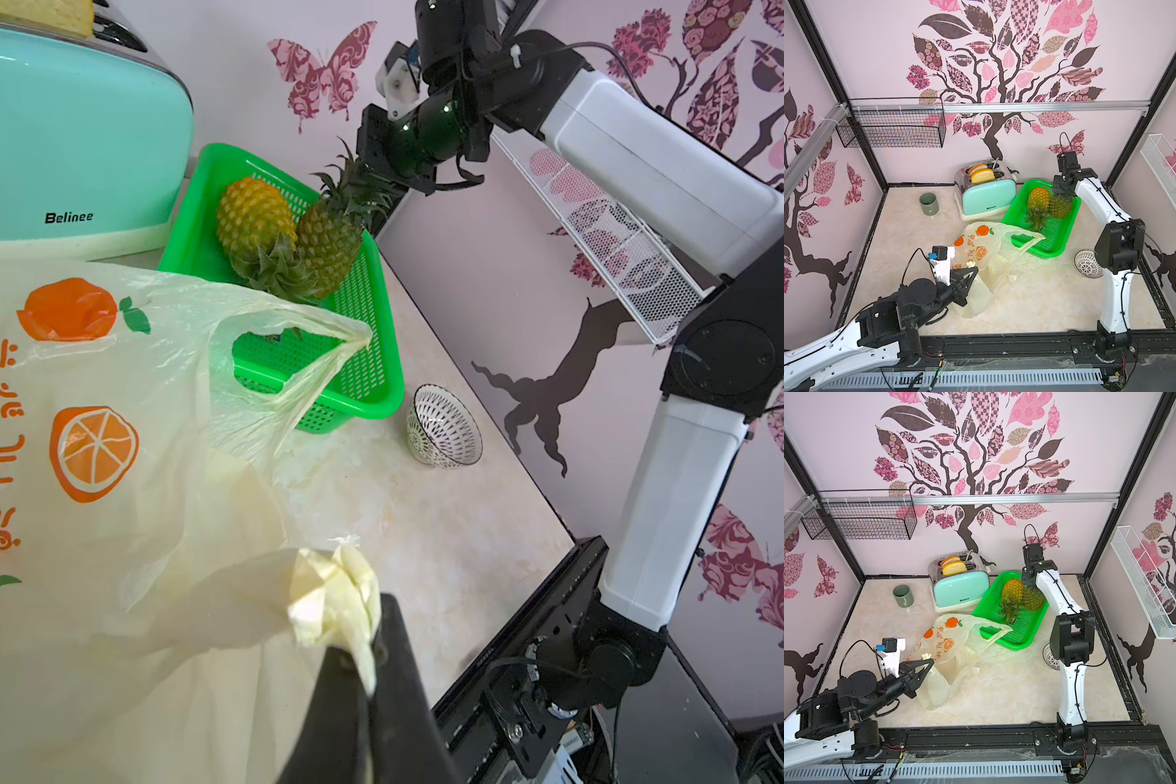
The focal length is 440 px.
Q: what depth is the toaster at column 22, row 122 at
(Unit: centimetres)
A: 29.9
Q: Need depth of the pineapple at column 331, row 244 from the camera. (Unit: centimetres)
A: 57.5
Q: What's the range from the camera to the point at column 46, row 191? (Unit: centimetres)
A: 34.7
Q: As seen in the photo, which lies farther from the camera: the point at column 273, row 42 or the point at column 396, row 401?
A: point at column 273, row 42
Q: Which is farther from the spot the photo was taken from, the point at column 326, row 295 or the point at column 622, row 166?
A: point at column 326, row 295
